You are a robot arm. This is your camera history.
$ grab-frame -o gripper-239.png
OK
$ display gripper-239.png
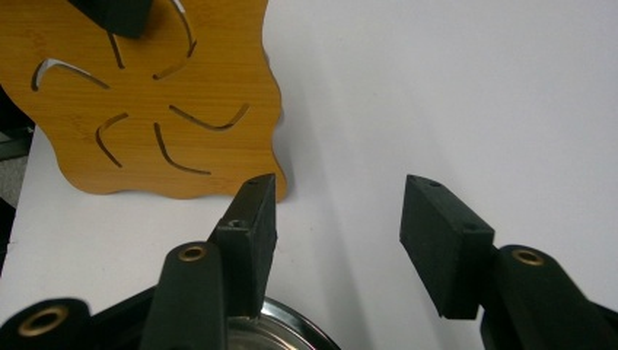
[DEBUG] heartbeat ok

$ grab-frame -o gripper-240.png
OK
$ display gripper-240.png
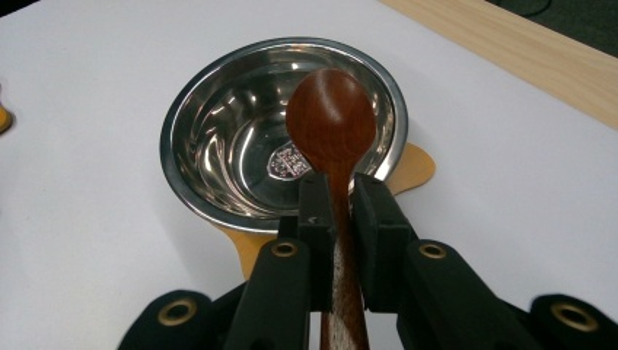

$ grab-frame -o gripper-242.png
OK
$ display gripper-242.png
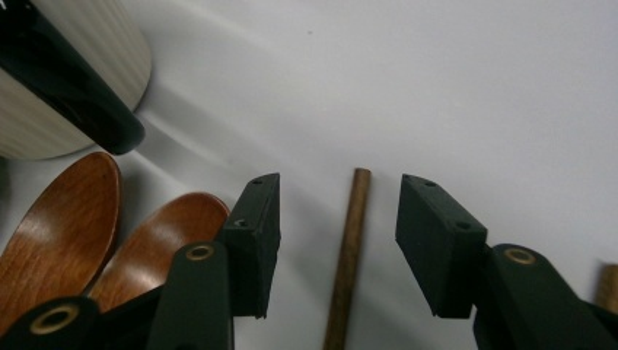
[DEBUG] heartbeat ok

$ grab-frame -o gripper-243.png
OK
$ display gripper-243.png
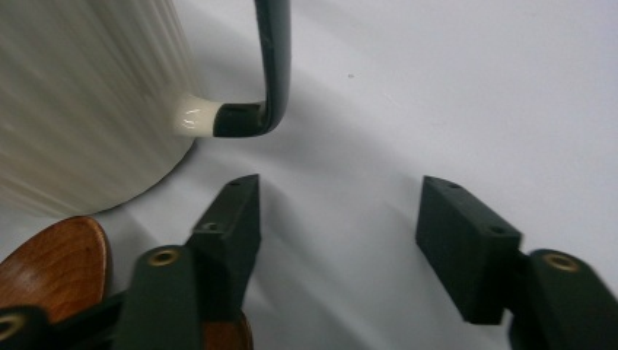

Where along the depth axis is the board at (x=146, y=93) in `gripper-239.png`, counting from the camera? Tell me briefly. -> 15.6 cm or so.
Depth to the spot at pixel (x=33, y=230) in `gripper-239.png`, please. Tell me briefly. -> I'd estimate 19.6 cm.
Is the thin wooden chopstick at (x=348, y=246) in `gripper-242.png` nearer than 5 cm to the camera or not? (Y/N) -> N
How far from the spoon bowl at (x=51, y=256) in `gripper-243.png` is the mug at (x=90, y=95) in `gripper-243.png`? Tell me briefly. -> I'd say 5.0 cm.
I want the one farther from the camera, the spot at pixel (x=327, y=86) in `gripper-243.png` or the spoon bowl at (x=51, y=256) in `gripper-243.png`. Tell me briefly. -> Probably the spot at pixel (x=327, y=86) in `gripper-243.png`.
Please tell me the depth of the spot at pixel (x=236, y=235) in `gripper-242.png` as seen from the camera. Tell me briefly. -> Close to 6.7 cm.
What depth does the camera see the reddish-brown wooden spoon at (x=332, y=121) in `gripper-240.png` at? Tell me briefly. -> I'd say 14.9 cm.
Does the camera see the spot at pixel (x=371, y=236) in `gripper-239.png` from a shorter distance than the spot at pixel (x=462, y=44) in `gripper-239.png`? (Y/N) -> Y
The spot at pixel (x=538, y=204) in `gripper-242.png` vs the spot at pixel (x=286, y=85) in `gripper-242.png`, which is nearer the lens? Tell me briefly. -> The spot at pixel (x=538, y=204) in `gripper-242.png`, I think.
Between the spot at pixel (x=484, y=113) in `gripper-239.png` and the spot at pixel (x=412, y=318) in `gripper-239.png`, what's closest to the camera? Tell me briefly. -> The spot at pixel (x=412, y=318) in `gripper-239.png` is closest.
